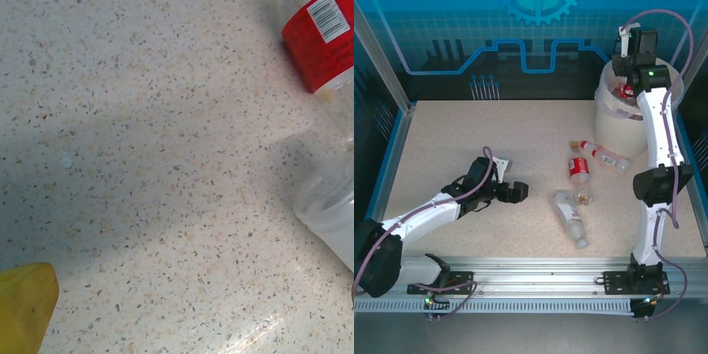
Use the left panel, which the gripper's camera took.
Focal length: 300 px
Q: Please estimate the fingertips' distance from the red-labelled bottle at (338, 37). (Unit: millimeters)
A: 226
